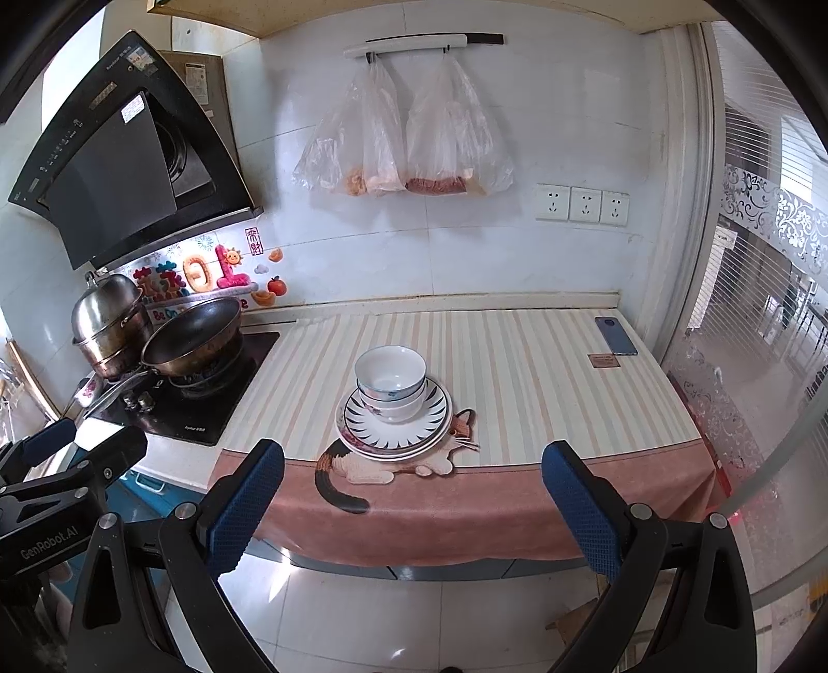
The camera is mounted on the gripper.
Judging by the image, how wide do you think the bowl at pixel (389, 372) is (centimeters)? about 10.7 cm
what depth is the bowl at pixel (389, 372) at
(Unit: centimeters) about 52.0 cm
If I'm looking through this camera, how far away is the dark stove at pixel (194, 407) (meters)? about 0.607 m
